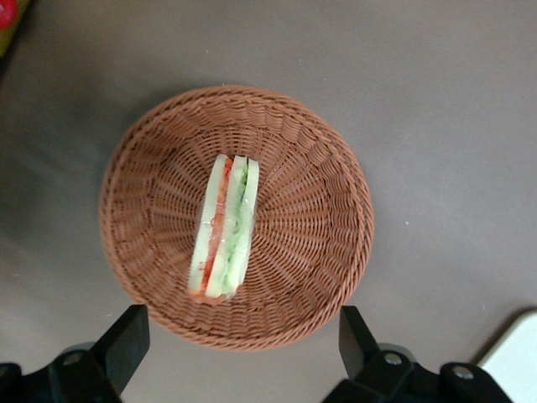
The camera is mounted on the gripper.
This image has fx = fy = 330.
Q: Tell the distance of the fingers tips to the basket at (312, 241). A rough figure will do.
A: ~0.23 m
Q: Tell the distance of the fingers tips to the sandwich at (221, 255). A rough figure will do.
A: ~0.14 m
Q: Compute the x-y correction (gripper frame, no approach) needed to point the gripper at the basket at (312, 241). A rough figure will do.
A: 0.06 m to the right and 0.03 m down
